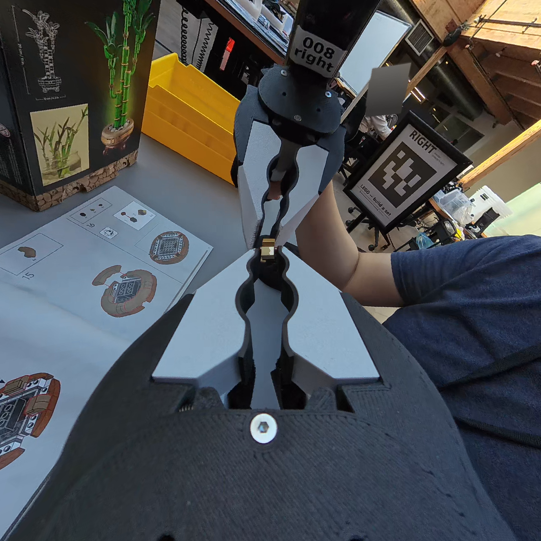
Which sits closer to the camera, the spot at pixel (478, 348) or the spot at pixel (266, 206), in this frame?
The spot at pixel (478, 348).
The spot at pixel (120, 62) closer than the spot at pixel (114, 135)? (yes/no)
Yes.
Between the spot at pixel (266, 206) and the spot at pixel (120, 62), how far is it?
14.0 inches.
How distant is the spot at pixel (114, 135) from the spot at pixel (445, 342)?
21.0 inches.
